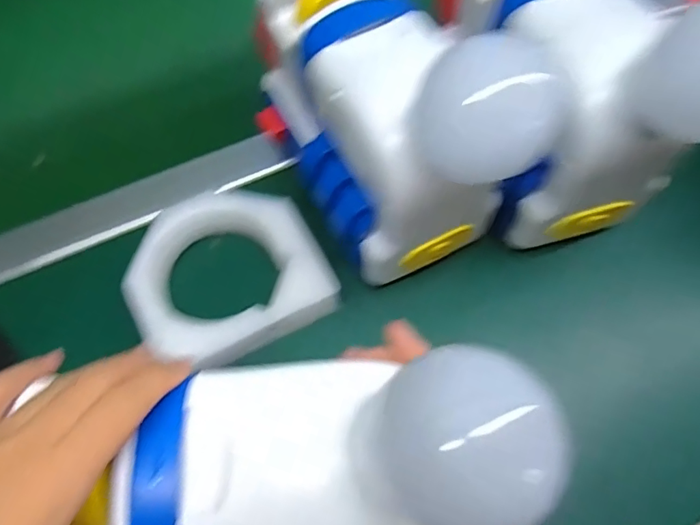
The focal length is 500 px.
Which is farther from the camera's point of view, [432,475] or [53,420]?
[53,420]

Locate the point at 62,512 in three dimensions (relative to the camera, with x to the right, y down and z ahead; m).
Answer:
(-0.094, 0.081, 0.158)

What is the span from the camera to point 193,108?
47.6 centimetres

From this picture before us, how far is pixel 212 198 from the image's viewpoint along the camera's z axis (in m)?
0.361

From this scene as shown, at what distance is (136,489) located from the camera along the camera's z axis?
0.189m

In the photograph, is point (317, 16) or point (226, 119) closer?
point (317, 16)

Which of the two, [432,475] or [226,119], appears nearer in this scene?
[432,475]

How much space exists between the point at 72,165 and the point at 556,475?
449mm

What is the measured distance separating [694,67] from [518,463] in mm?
198

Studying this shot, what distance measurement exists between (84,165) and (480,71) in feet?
1.236

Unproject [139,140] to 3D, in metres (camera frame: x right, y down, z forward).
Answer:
(-0.199, -0.115, 0.465)

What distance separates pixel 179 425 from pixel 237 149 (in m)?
0.275

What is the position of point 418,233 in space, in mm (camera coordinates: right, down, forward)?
(41, -18, 312)

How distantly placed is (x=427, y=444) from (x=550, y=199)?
218mm

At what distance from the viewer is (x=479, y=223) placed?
0.348 m

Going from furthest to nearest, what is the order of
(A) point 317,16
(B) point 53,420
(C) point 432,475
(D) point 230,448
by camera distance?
(A) point 317,16 > (D) point 230,448 > (B) point 53,420 > (C) point 432,475

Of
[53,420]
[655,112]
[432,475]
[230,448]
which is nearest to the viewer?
[432,475]

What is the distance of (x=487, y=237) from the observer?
370 mm

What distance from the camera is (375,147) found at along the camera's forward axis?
26.9 centimetres

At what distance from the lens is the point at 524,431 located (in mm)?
157

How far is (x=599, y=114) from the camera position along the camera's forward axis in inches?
10.70

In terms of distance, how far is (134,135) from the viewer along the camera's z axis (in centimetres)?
46.0
